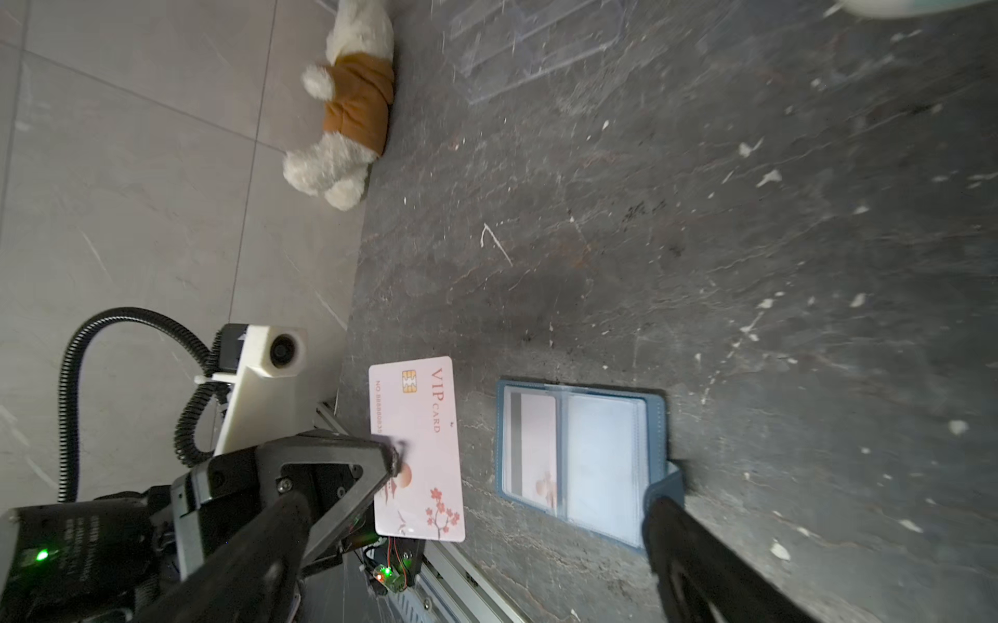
To line up with the gripper, the card holder at <580, 439> must be moved to the left in this image.
To reach the card holder at <580, 439>, the pale pink credit card would have to move horizontally in the image, toward the right.
Pushing the pale pink credit card to the card holder at <580, 439> moves it, in depth from the camera, farther
